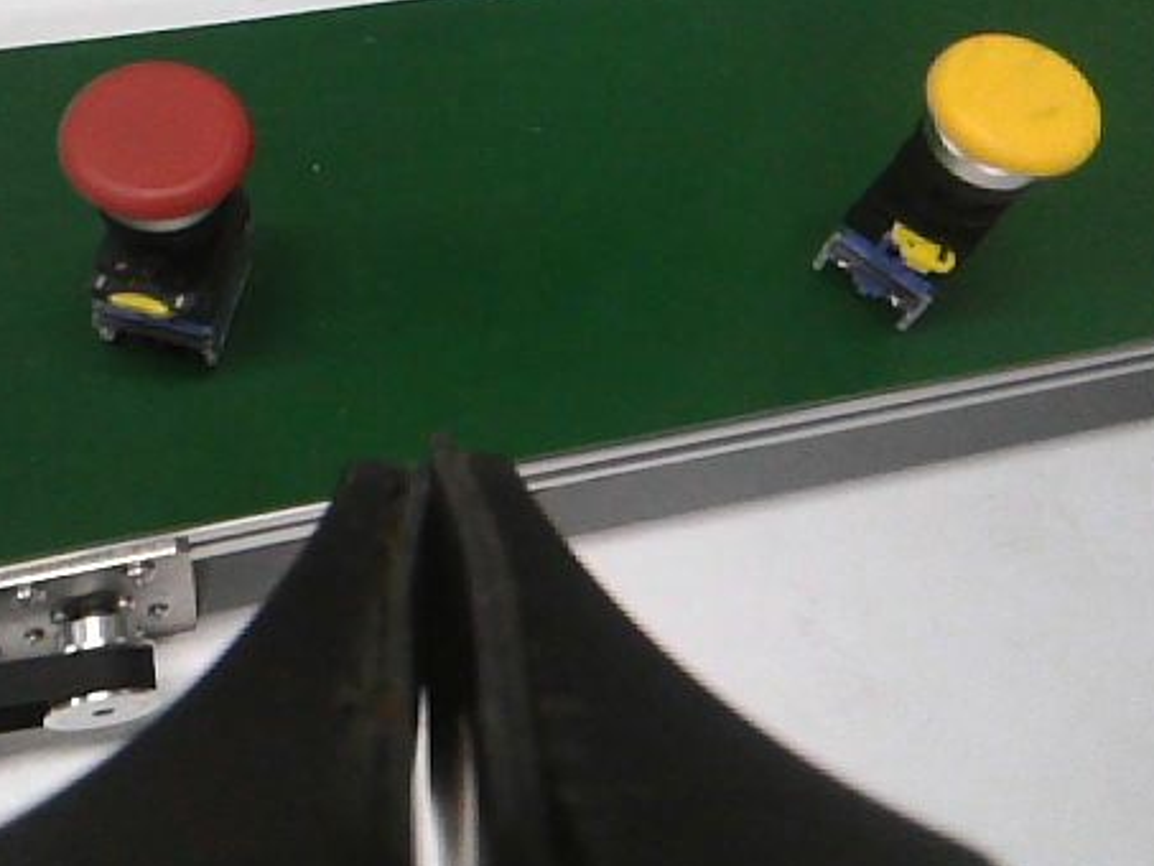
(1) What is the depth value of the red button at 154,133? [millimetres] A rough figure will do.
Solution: 248 mm.
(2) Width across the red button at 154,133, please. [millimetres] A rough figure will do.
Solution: 38 mm.
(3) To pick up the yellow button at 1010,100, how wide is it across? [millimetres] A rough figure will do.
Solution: 36 mm.
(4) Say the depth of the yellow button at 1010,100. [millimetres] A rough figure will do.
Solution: 273 mm.
